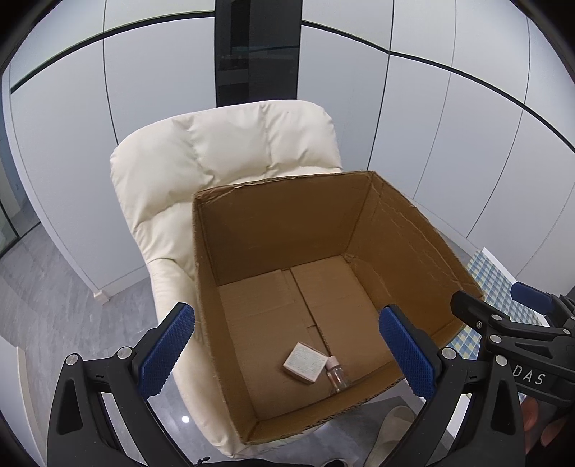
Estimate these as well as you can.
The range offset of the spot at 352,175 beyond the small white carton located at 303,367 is 6.3 cm.
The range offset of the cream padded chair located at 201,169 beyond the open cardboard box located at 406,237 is 8.9 cm.
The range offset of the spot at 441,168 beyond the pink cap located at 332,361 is 73.9 cm.
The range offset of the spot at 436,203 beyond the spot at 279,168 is 68.0 cm.
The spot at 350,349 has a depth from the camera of 33.5 cm.
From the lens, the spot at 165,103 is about 52.6 cm away.
